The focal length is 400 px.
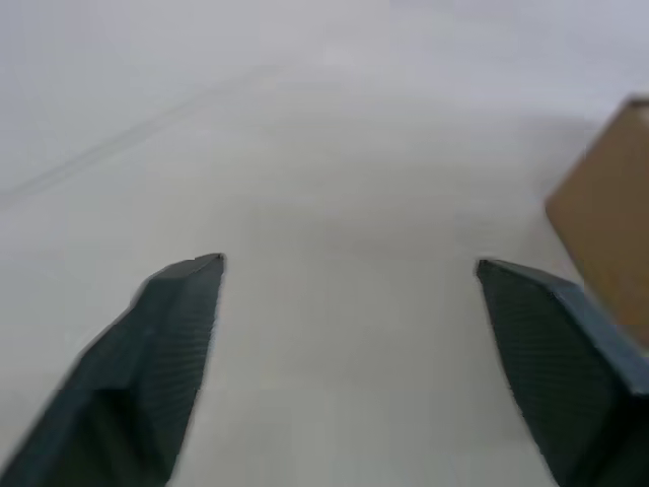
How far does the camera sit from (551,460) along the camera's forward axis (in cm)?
6.8

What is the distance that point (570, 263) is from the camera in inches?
7.16

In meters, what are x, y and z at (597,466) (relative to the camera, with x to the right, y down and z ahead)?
(0.043, 0.035, 0.061)

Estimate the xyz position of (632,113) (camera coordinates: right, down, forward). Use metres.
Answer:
(0.118, -0.050, 0.151)

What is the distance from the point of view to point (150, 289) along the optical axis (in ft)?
0.232

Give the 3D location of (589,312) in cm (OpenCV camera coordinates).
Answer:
(4.4, 1.1, 6.6)

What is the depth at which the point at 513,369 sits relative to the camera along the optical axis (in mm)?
79

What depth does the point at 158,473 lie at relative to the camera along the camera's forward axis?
0.212 feet

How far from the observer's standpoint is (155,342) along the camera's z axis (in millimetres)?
61

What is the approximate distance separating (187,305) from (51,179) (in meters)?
0.136

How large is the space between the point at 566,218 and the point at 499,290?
118 millimetres

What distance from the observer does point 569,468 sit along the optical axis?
64 mm

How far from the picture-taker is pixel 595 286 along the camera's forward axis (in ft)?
0.540

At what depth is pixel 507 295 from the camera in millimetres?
85
